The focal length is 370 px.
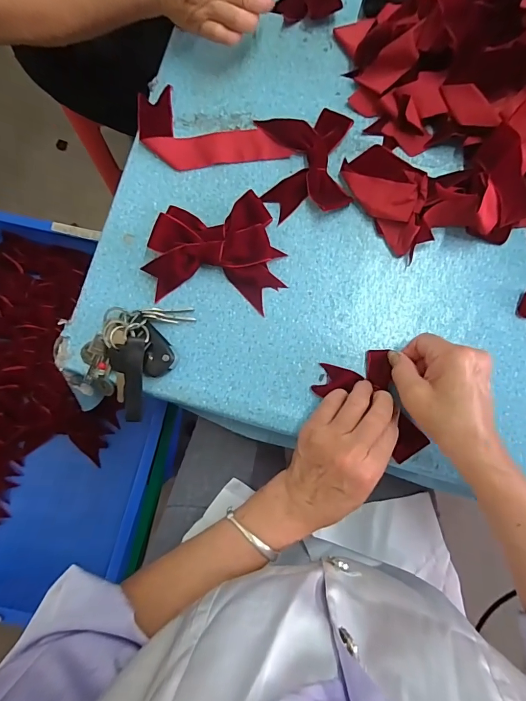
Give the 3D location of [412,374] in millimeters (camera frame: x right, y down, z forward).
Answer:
(134, 21, 330)

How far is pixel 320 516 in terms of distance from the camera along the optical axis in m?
0.340

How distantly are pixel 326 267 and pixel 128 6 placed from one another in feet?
1.151

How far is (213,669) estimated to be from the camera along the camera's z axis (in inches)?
8.37

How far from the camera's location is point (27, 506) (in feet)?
2.030

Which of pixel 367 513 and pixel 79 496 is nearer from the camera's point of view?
pixel 367 513

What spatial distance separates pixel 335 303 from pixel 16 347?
0.508 m

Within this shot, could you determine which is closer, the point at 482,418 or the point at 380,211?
the point at 482,418

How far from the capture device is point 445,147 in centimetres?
39.6

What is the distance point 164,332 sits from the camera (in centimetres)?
39.7

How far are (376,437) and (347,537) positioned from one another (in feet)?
0.678

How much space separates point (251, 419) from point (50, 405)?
0.401m

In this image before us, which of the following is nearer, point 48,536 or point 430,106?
point 430,106

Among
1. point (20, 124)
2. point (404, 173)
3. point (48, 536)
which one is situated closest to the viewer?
point (404, 173)

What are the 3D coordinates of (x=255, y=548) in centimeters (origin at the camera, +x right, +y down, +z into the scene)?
(-0.6, 17.5, 34.1)

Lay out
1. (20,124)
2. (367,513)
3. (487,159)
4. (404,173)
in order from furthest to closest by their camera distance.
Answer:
1. (20,124)
2. (367,513)
3. (404,173)
4. (487,159)

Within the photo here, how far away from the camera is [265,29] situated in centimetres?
41.9

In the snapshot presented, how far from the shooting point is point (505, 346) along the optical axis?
37.9cm

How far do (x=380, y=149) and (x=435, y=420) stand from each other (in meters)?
0.289

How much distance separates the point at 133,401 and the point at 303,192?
0.289m

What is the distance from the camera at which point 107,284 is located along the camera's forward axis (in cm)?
40.9

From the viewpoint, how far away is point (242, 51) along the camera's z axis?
0.420 meters

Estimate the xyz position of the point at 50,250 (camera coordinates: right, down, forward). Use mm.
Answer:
(-356, -170, 636)
